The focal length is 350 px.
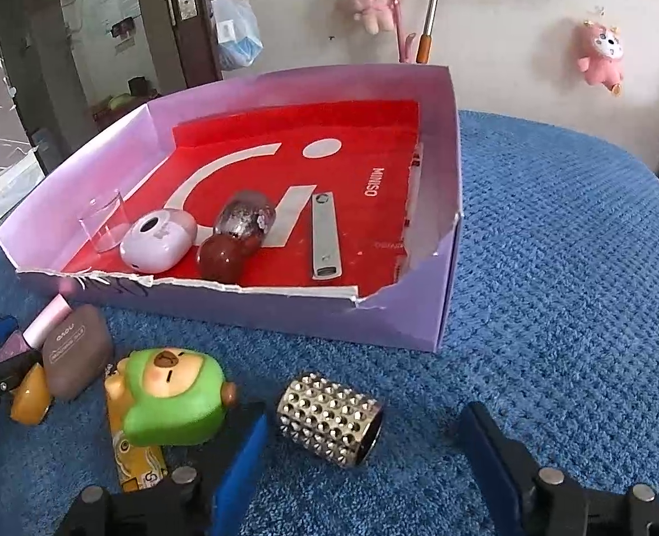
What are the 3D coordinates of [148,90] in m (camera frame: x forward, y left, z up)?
(3.272, 2.163, 2.160)

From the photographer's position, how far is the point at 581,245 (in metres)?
0.163

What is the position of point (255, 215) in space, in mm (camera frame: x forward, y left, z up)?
(178, 39, 28)

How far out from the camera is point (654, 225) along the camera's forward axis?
0.172 meters

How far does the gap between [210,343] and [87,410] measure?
79 millimetres

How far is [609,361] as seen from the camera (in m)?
0.110

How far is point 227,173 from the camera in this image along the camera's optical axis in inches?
10.64

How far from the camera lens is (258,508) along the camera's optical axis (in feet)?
0.312

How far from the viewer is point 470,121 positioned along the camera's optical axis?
0.305 m

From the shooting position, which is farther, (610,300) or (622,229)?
(622,229)

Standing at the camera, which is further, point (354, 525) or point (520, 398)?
point (520, 398)

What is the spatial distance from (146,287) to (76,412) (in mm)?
83

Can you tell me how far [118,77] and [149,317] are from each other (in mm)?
4680

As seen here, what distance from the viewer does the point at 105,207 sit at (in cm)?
20.6

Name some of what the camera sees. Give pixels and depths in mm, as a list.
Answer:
- tray [437, 289]: 104 mm
- bottle [236, 236]: 171 mm
- flat metal bar [325, 236]: 174 mm
- tabletop [589, 323]: 126 mm

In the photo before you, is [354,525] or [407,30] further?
[407,30]

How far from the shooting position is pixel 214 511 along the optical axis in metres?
0.058

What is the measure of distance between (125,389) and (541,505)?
13.1 centimetres
